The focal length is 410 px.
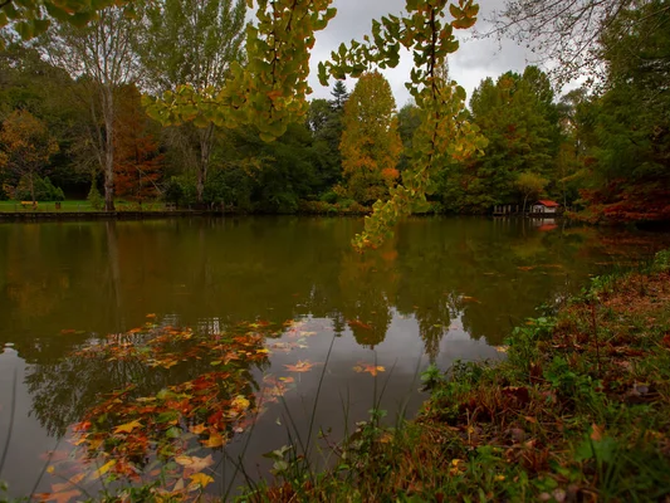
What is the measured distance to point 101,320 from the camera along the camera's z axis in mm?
5732

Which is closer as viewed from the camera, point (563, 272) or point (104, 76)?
point (563, 272)

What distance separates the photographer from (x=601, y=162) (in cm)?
1708

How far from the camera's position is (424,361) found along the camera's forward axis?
428 centimetres

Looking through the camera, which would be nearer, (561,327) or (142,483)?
(142,483)

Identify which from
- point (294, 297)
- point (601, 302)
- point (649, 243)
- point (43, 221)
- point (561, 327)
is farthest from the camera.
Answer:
point (43, 221)

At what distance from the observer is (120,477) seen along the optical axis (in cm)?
244

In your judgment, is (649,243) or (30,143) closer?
(649,243)

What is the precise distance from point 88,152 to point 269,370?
30.4 metres

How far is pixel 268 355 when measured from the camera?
4.42 m

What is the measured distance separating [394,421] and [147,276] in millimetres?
7241

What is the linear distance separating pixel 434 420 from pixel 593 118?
20.4 meters

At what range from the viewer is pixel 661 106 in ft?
34.2

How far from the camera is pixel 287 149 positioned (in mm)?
33539

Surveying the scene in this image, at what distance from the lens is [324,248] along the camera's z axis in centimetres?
1376

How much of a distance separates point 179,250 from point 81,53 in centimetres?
1783

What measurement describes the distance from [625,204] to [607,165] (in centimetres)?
197

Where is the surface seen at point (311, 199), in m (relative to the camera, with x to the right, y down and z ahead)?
(-2.13, -4.69, 37.26)

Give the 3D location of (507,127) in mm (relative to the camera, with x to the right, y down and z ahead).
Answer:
(14667, -10538, 35002)

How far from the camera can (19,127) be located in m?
26.0

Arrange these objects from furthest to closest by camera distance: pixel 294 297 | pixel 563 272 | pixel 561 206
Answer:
1. pixel 561 206
2. pixel 563 272
3. pixel 294 297

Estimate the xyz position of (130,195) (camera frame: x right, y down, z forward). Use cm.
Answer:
(-1646, -450, 3360)

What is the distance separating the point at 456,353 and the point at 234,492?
2.86m
